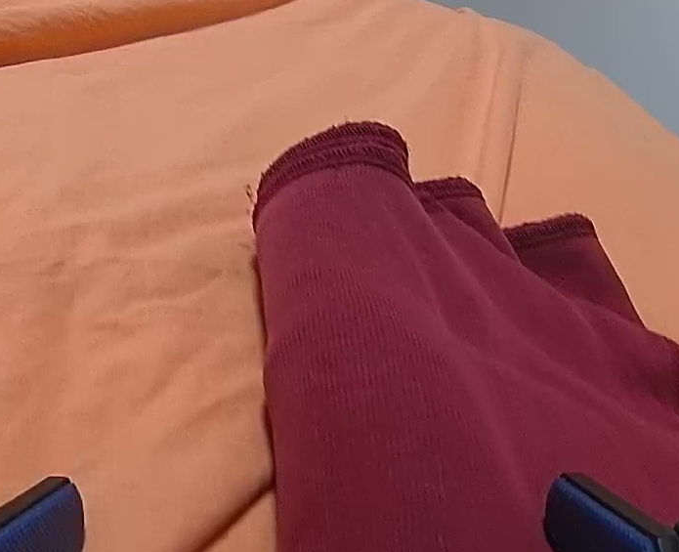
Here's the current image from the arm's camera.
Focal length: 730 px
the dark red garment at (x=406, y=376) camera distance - 5.6 in.
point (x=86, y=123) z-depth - 12.0 in.
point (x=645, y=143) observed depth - 21.1 in.
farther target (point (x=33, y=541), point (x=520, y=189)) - Point (x=520, y=189).
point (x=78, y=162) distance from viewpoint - 10.6 in.
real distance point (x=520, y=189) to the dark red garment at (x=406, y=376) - 11.0 in.
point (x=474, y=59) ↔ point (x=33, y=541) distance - 21.7 in.
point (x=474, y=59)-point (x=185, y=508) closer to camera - Point (x=185, y=508).
